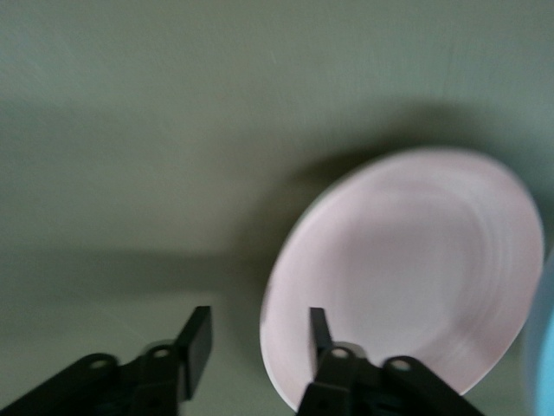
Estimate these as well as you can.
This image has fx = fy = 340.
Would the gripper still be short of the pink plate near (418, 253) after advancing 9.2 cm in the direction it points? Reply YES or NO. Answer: NO.
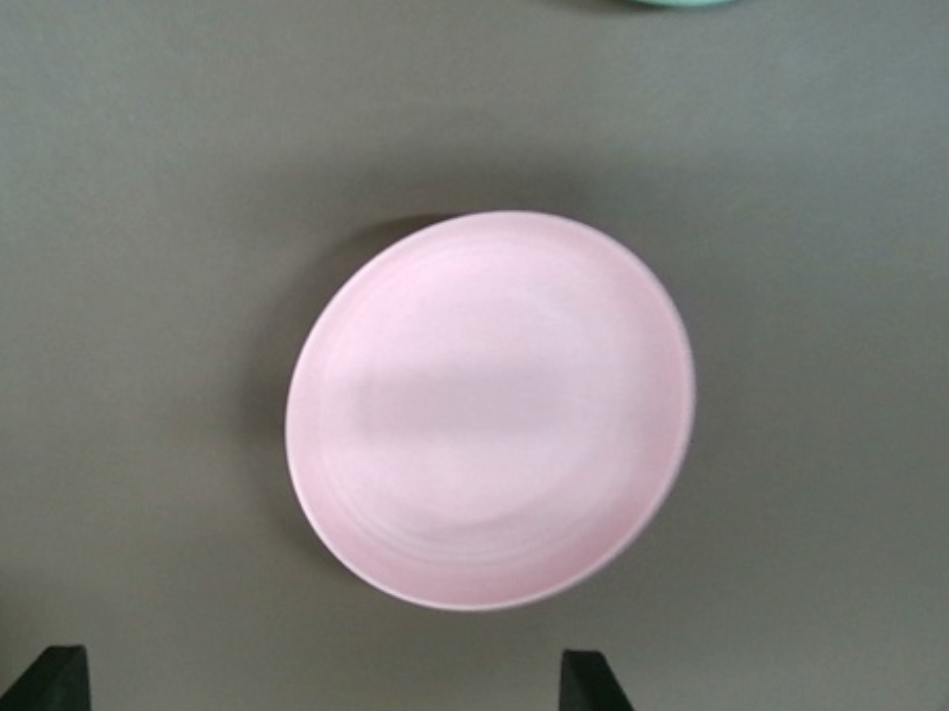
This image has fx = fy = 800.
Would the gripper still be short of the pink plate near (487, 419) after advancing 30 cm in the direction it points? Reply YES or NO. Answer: NO.
